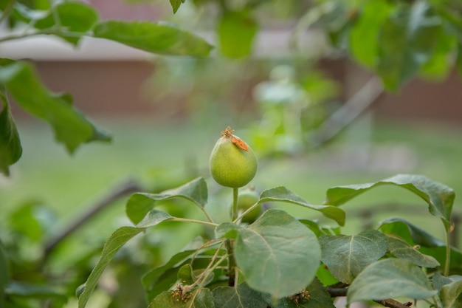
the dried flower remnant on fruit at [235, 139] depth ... 395 millimeters
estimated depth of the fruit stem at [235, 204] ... 407 millimeters
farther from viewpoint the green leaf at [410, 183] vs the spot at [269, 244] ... The green leaf at [410, 183]
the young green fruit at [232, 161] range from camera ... 395 millimeters
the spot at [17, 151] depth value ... 440 millimeters
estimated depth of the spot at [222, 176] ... 395 millimeters
